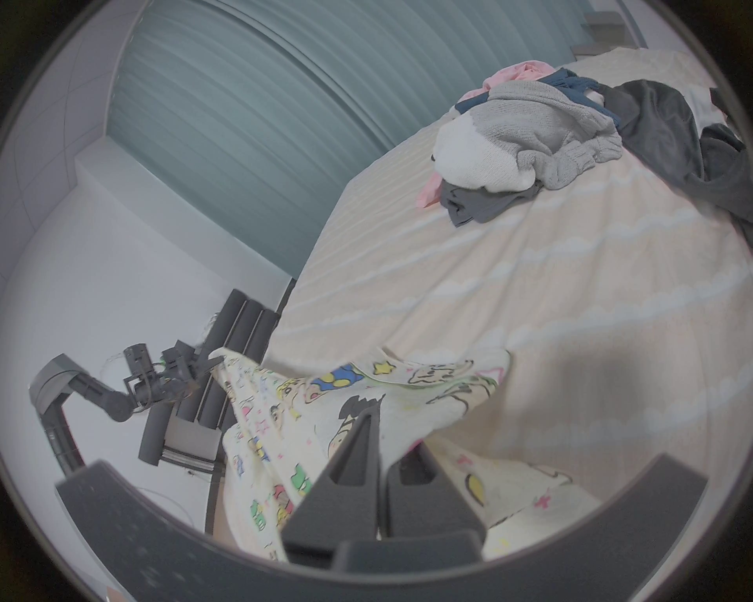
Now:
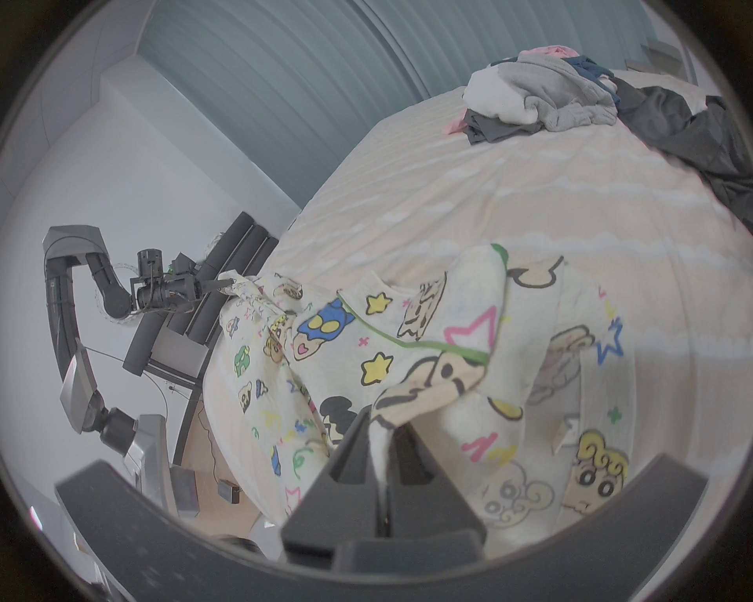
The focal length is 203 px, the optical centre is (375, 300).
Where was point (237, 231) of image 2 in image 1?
[231, 309]
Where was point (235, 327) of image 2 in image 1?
[241, 468]
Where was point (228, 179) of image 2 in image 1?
[215, 259]
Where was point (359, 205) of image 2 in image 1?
[340, 322]
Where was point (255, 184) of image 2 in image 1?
[242, 259]
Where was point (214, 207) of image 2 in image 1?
[206, 288]
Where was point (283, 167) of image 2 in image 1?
[267, 240]
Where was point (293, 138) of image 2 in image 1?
[270, 210]
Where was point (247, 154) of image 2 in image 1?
[230, 231]
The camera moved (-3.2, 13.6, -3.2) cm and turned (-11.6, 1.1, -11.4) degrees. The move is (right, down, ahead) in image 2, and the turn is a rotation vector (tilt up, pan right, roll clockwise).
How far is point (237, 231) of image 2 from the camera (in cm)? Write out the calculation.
Same point in image 1: (231, 309)
Lens distortion: too large to triangulate
Depth by eye ≈ 157.2 cm
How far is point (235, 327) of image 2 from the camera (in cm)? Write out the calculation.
Same point in image 1: (241, 468)
Lens distortion: too large to triangulate
Depth by eye ≈ 32.8 cm
